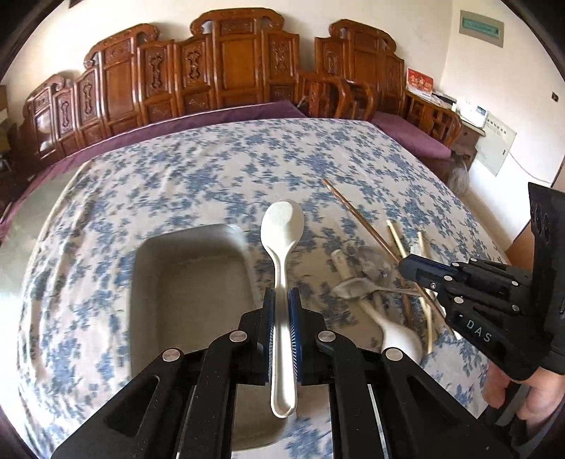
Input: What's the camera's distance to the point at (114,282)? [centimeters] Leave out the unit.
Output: 22.1
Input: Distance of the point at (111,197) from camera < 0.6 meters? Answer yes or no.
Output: yes
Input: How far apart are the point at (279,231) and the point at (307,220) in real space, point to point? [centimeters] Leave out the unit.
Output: 17.7
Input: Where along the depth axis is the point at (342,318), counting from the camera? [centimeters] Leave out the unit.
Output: 21.8
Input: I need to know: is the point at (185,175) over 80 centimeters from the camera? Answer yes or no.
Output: no
